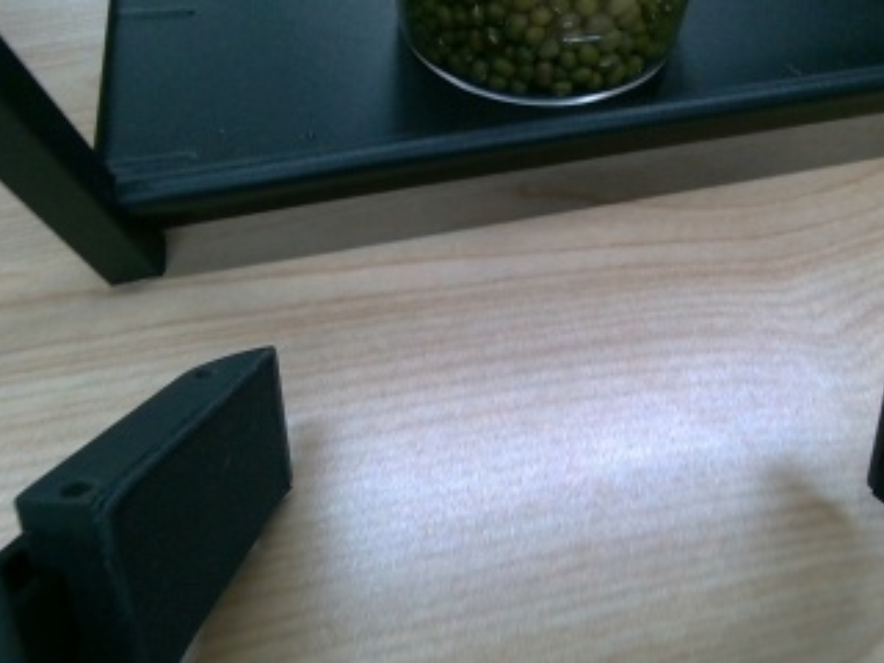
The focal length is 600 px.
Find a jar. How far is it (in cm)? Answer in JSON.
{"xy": [531, 51], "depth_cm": 11.4}
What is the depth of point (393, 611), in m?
0.09
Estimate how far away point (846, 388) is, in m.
0.11
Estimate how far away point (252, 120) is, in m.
0.12
